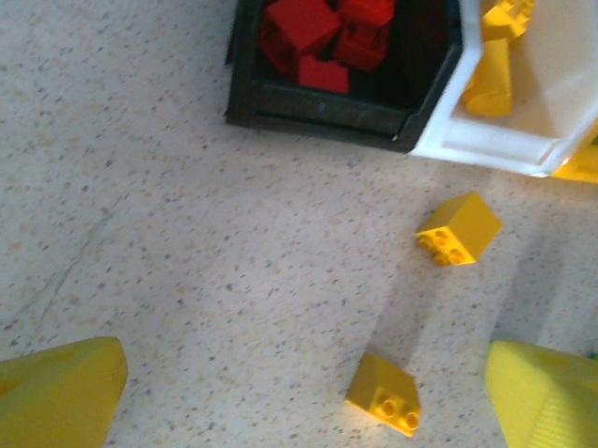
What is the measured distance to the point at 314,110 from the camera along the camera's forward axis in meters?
0.209

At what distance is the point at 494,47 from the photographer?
10.64 inches

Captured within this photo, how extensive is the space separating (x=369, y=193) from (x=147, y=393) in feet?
0.592

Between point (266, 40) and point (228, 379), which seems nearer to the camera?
point (228, 379)

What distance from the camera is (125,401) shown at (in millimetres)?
185

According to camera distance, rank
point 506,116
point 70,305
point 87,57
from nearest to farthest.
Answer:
point 70,305, point 87,57, point 506,116

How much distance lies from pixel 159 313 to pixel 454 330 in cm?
19.6

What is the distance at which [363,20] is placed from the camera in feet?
0.767

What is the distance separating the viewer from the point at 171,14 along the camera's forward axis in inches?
9.10

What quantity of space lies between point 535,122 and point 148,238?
28.7cm

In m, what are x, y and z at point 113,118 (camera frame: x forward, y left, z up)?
(0.208, 0.107, 0.060)

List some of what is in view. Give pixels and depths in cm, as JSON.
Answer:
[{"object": "black container", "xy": [318, 110], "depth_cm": 20.9}]

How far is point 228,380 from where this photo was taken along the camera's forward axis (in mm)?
203

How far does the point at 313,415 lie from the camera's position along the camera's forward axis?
0.214 metres

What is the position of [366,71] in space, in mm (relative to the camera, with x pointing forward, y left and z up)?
(263, -49, 110)

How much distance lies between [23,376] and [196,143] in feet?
0.559

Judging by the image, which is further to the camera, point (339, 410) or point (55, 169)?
point (339, 410)

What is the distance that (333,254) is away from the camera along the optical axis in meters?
0.237
